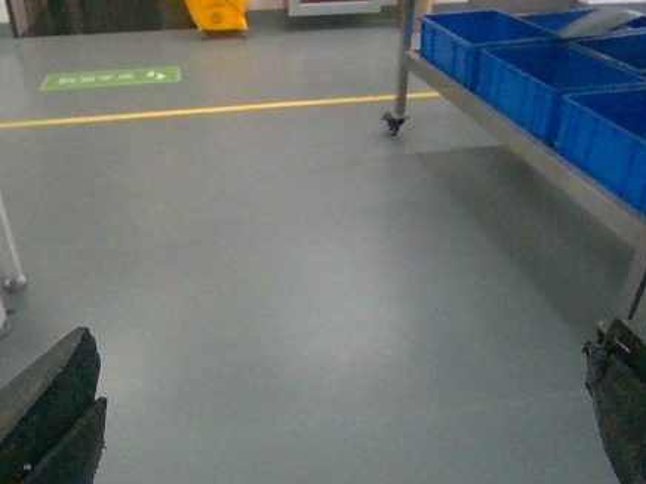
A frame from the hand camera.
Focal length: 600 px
camera proximity the spot at (597, 73) vs the spot at (71, 415) = the spot at (71, 415)
depth to the spot at (68, 342) = 0.3 feet
the spot at (645, 199) depth from viewpoint = 4.5 feet
the spot at (645, 199) distance from the spot at (68, 342) = 5.0 feet
direct distance the spot at (585, 110)–the spot at (597, 73) = 1.6 feet
camera depth of the spot at (608, 302) = 5.7 feet
the spot at (608, 302) to the spot at (71, 415) straight line = 6.1 feet
